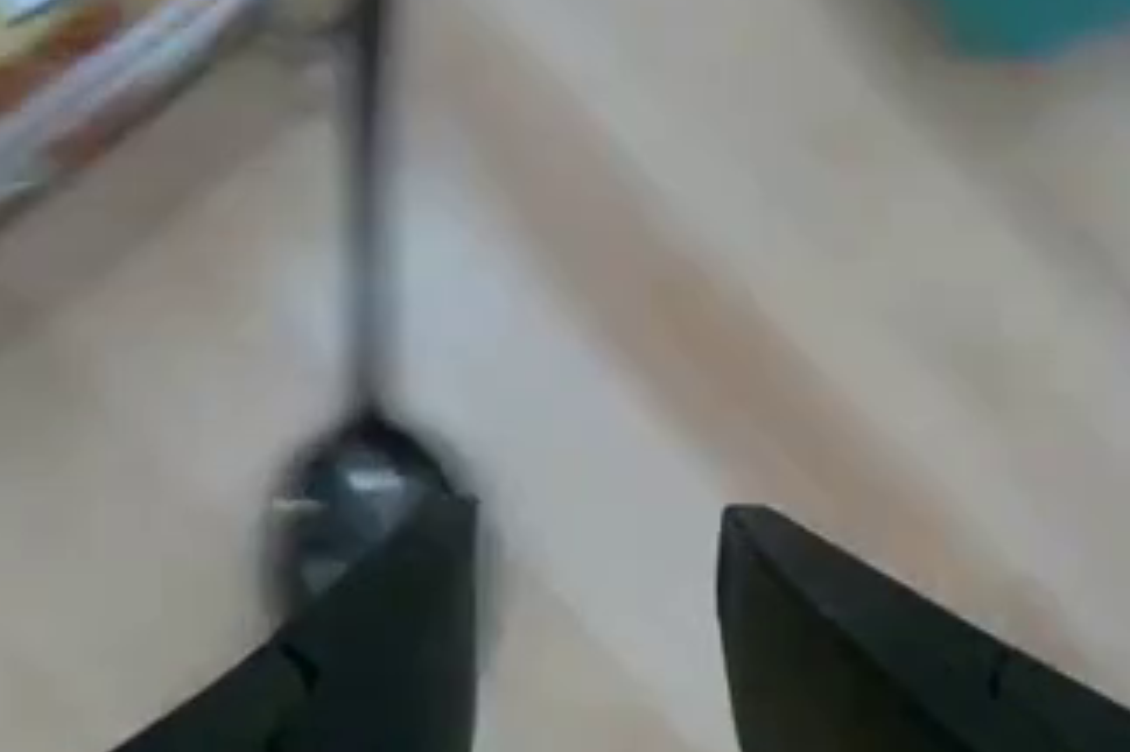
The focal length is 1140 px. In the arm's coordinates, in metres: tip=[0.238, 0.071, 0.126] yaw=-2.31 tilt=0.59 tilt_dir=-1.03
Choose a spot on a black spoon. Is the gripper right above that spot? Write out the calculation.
Black spoon: at (369, 473)
Where the gripper would land: (420, 572)
Gap right in the picture ≈ -0.013 m
Gap up in the picture ≈ 0.020 m
Picture right, in the arm's axes = (cos(yaw), sin(yaw)) = (cos(-2.31), sin(-2.31)) = (-0.674, -0.739)
Picture up, in the arm's axes = (-sin(yaw), cos(yaw)) = (0.739, -0.674)
Move = gap right * picture right + gap up * picture up = -0.013 * (-0.674, -0.739) + 0.020 * (0.739, -0.674) = (0.024, -0.004) m
Target = tip + move = (0.238, 0.071) + (0.024, -0.004) = (0.262, 0.067) m
Length of the move = sqrt(0.024^2 + (-0.004)^2) = 0.024 m
Lined up (within 0.02 m)? 0.024 >= 0.02, so no
